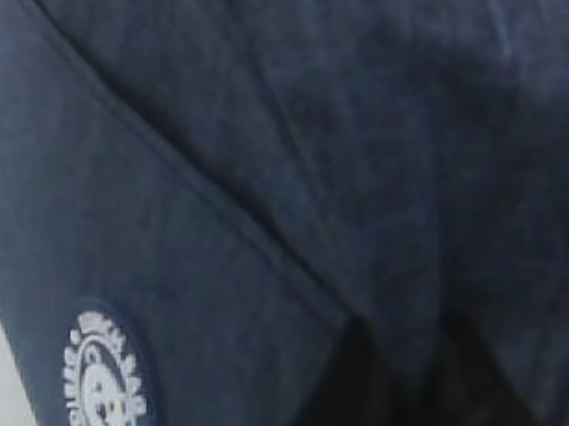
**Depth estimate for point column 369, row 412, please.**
About 9.3cm

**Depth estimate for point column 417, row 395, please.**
About 10.8cm

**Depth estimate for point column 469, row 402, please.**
About 9.3cm

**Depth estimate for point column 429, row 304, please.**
About 11.0cm

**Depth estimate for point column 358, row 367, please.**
About 10.3cm

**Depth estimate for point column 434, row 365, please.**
About 10.3cm

